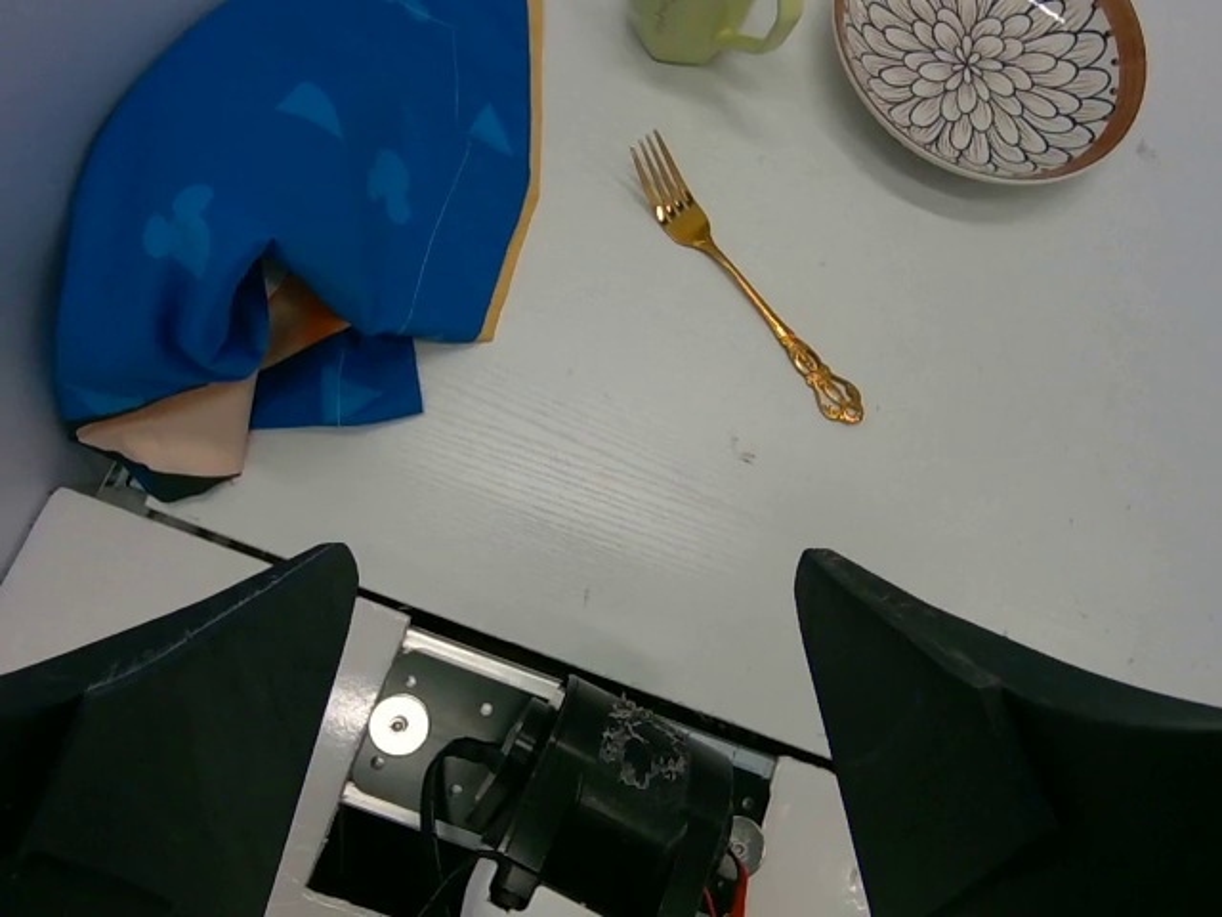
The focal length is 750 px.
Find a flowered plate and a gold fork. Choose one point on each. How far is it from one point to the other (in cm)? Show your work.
Flowered plate: at (1007, 90), depth ≈ 48.3 cm
Gold fork: at (684, 220), depth ≈ 43.7 cm
Difference in the image plane ≈ 24.0 cm
Depth difference = 48.3 - 43.7 = 4.6 cm
Distance = sqrt(difference in the image plane^2 + depth difference^2) = sqrt(24.0^2 + 4.6^2) = 24.4 cm
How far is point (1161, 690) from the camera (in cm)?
41.2
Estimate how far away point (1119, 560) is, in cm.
42.5
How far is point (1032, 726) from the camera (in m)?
0.067
